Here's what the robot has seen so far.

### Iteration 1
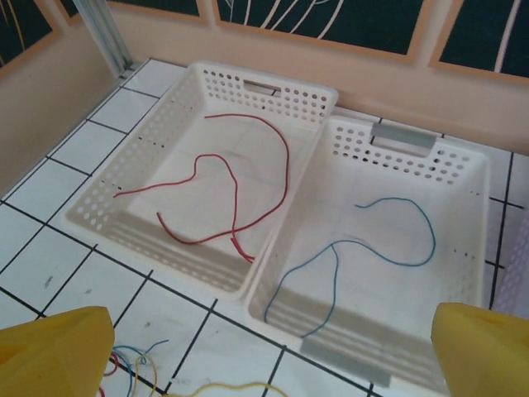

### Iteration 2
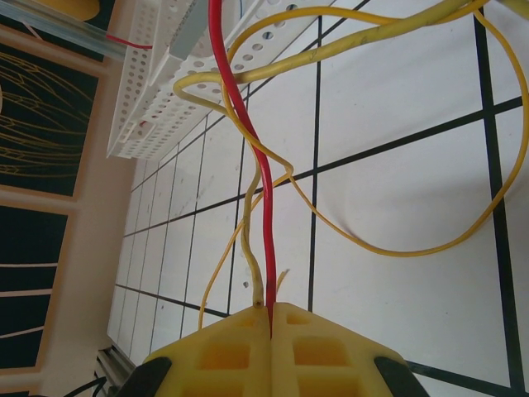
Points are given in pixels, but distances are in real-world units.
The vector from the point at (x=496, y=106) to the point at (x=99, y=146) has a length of 81.9 cm.
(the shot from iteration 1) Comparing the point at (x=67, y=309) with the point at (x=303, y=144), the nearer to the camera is the point at (x=67, y=309).
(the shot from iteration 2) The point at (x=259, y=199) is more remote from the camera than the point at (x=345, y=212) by 7.6 cm.
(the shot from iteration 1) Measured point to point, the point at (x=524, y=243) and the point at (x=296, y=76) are 41.5 cm apart.
